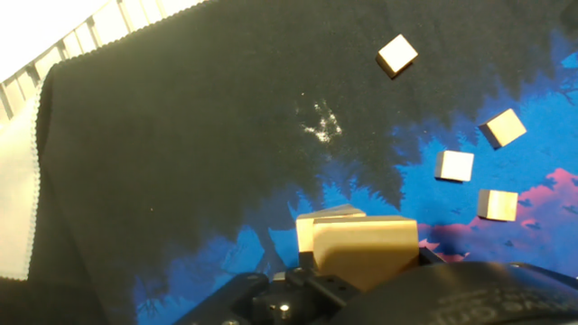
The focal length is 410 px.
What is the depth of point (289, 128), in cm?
48.1
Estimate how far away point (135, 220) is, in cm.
49.0
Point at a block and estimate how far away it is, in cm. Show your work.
Pixel: (502, 129)
Edges: (495, 117), (510, 141)
Apparent size = √((510 - 495)² + (141 - 117)²) = 28 px
True size ≈ 3.1 cm
Distance from the camera = focal length × true size / apparent size = 410 × 3.1 / 28 = 45.4 cm
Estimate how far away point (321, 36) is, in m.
0.482
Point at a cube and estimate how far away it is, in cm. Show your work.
Pixel: (454, 162)
Edges: (437, 163), (471, 168)
Apparent size = √((471 - 437)² + (168 - 163)²) = 34 px
True size ≈ 3.5 cm
Distance from the camera = focal length × true size / apparent size = 410 × 3.5 / 34 = 42.2 cm
